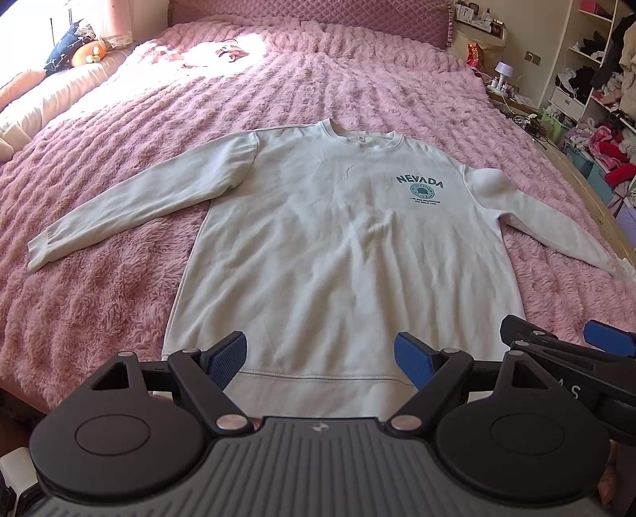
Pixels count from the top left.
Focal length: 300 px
[INFO] the pink blanket at pixel (x=119, y=302) or pixel (x=418, y=197) nearer camera: The pink blanket at pixel (x=119, y=302)
[INFO] pixel (x=233, y=323) to the pink blanket at pixel (x=119, y=302) dist: 16.2 centimetres
[INFO] pixel (x=482, y=308) distance to camera: 36.5 centimetres
[INFO] range to pixel (x=478, y=173): 57.6 centimetres
[INFO] farthest of pixel (x=505, y=160) and pixel (x=113, y=54): Pixel (x=113, y=54)
[INFO] straight-line distance pixel (x=113, y=54) to pixel (x=482, y=308): 196.1 centimetres
